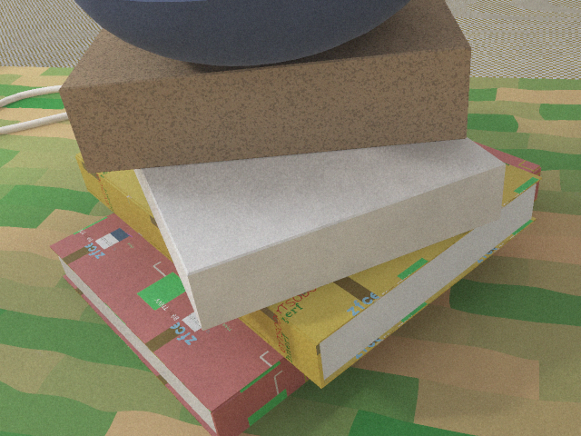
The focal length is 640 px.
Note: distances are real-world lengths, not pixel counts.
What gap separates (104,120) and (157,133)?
2.5cm

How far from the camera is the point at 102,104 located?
0.985 feet

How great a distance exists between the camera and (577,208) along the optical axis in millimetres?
393

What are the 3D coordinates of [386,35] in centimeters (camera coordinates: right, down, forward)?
(4.5, -8.6, 30.2)

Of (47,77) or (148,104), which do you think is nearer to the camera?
(148,104)

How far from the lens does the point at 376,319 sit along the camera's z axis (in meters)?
0.285

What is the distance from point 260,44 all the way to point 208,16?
0.95 inches

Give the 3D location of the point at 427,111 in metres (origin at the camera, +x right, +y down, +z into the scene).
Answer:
(0.064, -0.050, 0.300)

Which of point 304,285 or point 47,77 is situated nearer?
point 304,285

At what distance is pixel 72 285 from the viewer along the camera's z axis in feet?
1.273

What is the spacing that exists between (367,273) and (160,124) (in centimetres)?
12.1

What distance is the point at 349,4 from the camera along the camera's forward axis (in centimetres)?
23.8

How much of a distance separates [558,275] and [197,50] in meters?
0.230

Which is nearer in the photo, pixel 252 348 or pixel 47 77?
pixel 252 348

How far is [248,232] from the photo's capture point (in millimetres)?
269

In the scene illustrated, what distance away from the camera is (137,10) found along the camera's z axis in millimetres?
239

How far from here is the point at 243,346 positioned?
29.9cm

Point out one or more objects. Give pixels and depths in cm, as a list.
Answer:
- box (272,102): 29.8 cm
